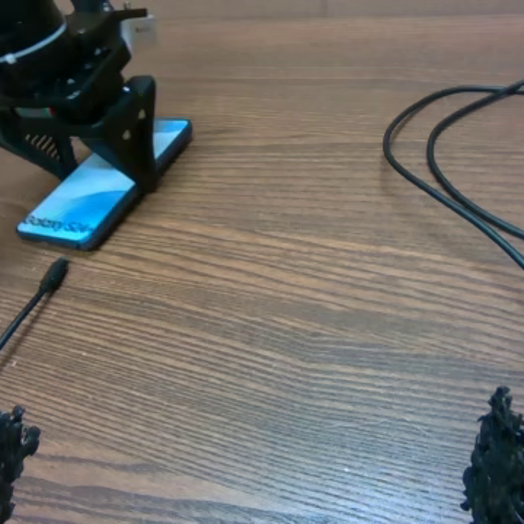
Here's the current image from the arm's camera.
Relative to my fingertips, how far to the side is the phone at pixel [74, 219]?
To line the gripper up with the phone at pixel [74, 219], it needs to move 5.1 inches to the left.
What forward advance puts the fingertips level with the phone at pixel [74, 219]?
The axial distance from the jaws to the phone at pixel [74, 219] is 9.9 inches.
